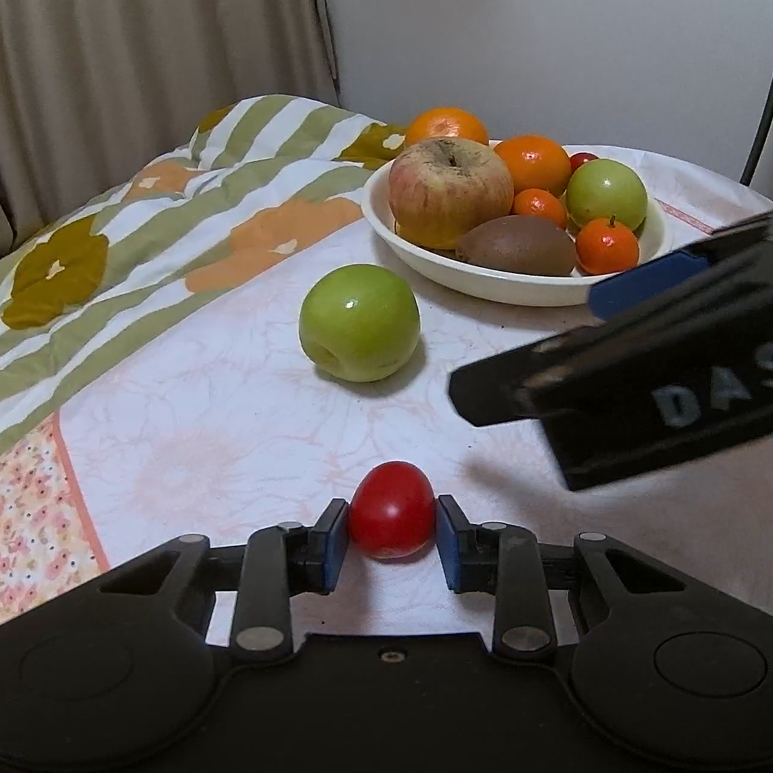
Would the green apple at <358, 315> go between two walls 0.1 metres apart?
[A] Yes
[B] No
A
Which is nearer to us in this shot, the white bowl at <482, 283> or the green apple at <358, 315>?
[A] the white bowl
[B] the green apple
B
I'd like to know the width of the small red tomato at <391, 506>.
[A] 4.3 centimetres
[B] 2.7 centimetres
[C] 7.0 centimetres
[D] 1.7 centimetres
B
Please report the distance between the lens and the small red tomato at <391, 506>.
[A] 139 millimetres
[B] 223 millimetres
A
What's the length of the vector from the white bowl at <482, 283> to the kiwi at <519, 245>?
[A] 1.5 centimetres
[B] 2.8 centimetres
B
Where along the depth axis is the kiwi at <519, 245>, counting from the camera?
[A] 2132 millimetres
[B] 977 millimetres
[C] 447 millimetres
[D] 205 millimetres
D
